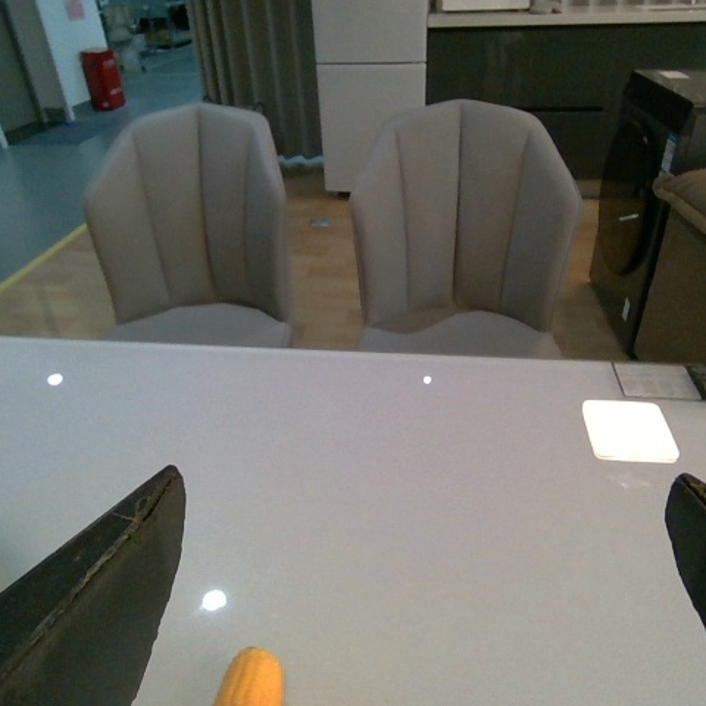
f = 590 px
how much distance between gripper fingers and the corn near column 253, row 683 0.338 m
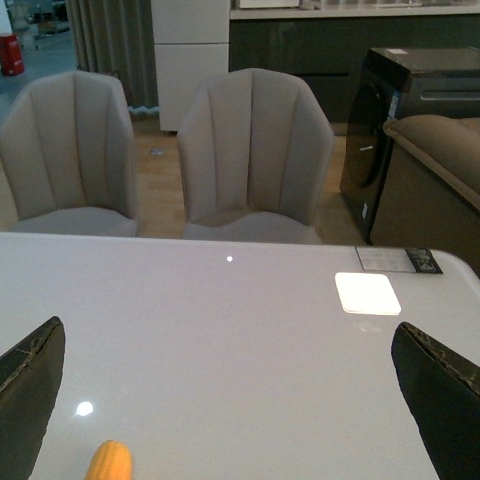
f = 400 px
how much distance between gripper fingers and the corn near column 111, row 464 0.338 m
